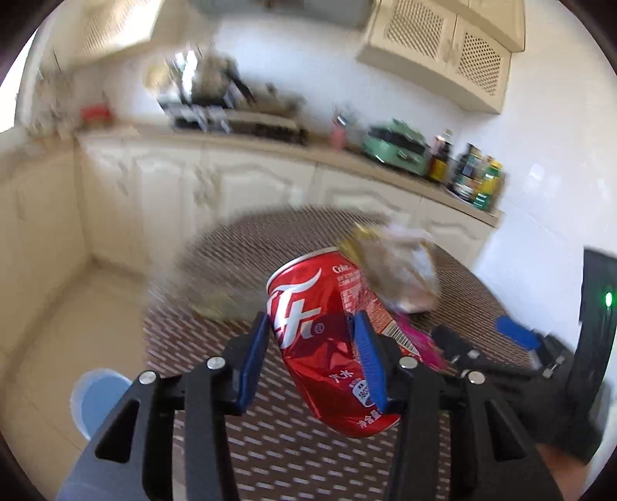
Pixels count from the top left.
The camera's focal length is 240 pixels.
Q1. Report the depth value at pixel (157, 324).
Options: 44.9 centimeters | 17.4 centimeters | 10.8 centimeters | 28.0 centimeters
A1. 17.4 centimeters

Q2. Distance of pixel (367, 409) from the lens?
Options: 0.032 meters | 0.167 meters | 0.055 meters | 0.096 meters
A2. 0.096 meters

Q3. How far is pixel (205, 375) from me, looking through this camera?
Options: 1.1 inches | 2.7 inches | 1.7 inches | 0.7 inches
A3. 2.7 inches

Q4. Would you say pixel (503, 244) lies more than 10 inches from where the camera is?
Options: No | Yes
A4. Yes

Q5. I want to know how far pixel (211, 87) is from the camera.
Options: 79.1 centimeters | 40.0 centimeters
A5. 79.1 centimeters

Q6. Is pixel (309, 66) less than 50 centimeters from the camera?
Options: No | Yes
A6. No

